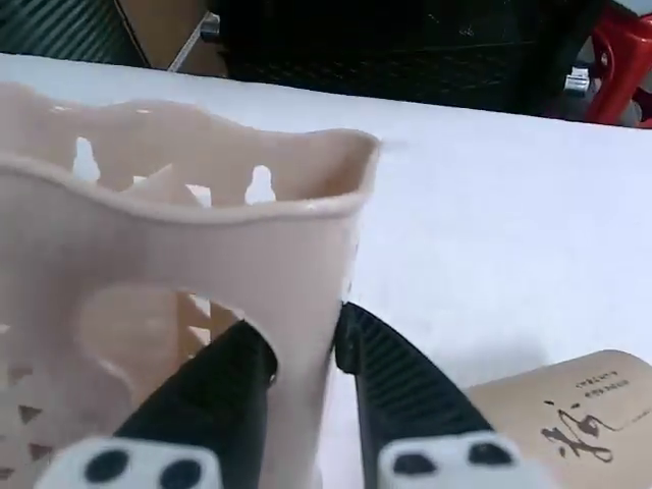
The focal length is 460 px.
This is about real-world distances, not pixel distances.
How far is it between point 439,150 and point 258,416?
0.798 ft

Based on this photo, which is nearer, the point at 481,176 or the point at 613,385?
the point at 613,385

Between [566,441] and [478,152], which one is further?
[478,152]

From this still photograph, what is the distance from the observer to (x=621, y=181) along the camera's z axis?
291mm

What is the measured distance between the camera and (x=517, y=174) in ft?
0.961

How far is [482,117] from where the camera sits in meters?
0.318

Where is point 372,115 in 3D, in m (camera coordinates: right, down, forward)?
(0.025, -0.090, 0.320)

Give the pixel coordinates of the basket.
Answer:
(204, 234)

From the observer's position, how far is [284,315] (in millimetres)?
112

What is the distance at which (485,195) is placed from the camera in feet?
0.934

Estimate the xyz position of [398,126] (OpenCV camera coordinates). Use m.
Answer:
(0.042, -0.081, 0.314)

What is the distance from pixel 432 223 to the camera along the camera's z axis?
27.4 cm

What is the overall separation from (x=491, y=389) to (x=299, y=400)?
0.248 feet

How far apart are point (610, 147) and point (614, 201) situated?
1.76 inches

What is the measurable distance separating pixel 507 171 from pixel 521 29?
0.960ft

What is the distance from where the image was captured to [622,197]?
0.934 feet

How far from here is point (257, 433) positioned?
0.313 ft

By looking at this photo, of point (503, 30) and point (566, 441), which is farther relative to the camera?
point (503, 30)
